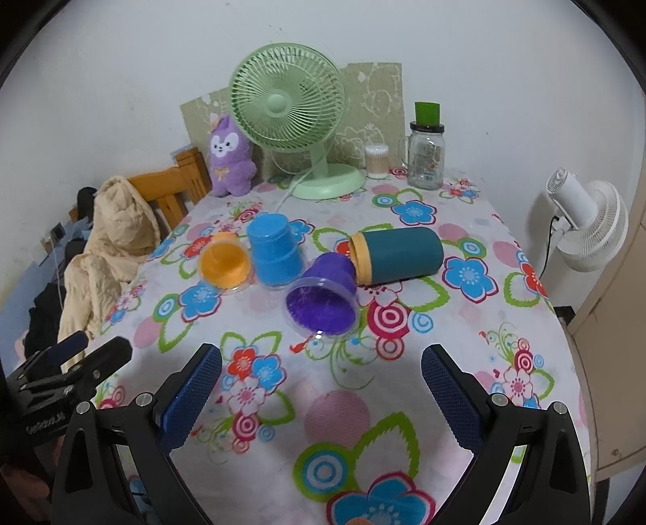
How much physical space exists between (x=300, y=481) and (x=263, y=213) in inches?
18.28

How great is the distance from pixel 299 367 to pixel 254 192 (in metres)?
0.480

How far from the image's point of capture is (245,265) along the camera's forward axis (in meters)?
0.345

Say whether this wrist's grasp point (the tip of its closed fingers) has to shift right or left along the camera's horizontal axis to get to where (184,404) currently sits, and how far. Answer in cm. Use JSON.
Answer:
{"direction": "left", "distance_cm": 5.1}

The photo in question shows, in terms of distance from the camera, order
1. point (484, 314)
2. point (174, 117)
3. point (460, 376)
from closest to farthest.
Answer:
point (460, 376), point (484, 314), point (174, 117)

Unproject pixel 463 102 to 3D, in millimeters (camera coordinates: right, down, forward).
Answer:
(350, -428, 423)

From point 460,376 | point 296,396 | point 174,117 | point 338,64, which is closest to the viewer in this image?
point 460,376

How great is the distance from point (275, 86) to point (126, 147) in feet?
2.251

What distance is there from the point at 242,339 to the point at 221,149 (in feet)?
1.605

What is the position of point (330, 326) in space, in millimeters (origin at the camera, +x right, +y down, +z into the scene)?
(10, 54, 262)

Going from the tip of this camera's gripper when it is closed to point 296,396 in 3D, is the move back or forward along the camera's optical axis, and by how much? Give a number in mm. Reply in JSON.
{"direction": "forward", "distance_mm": 87}

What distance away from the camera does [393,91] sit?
17.64 inches

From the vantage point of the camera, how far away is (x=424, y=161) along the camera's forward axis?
17.14 inches

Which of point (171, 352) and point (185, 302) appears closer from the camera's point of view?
point (171, 352)

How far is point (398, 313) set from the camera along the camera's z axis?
0.881 ft

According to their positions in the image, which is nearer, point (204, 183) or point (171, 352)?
point (171, 352)

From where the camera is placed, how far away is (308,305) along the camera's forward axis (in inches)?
10.47

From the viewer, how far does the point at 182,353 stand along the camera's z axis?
0.875 ft

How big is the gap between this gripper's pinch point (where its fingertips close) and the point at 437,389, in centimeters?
6.3

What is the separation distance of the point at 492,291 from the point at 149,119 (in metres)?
0.955

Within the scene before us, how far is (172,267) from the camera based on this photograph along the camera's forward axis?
406 millimetres

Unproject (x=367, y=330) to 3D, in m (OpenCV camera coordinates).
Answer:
(0.050, 0.058, 0.259)

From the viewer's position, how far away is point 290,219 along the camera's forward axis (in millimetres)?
452

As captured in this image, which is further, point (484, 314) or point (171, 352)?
point (171, 352)

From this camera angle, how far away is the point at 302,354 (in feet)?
0.820

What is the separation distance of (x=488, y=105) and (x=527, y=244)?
499 mm

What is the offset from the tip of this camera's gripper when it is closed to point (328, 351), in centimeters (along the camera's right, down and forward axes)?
(0.7, 4.0, 11.9)
